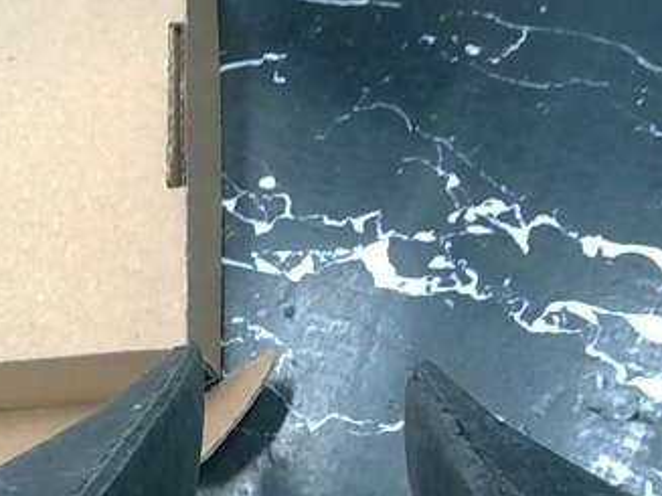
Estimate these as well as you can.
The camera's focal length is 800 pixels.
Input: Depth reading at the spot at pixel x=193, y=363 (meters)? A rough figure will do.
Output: Around 0.14 m.
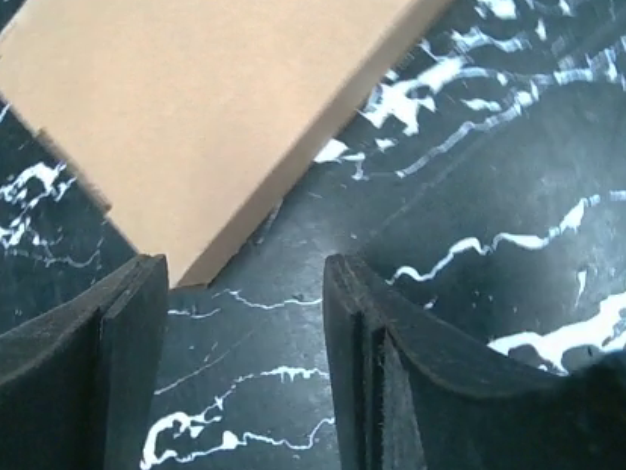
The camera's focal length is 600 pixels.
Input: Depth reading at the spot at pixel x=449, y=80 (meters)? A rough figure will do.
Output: Around 0.22 m.
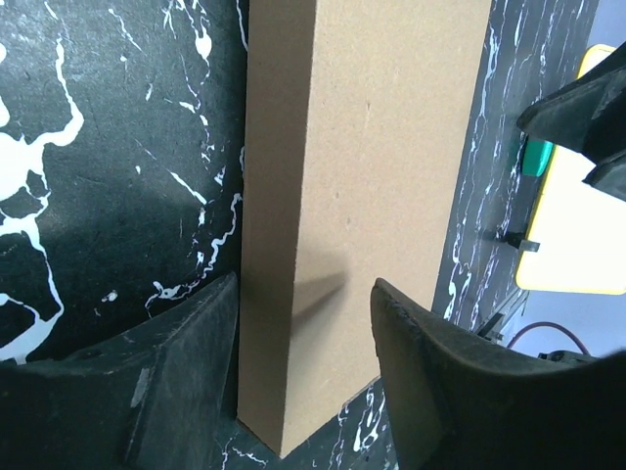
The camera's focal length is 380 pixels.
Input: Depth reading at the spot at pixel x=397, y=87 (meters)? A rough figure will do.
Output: Around 0.14 m.
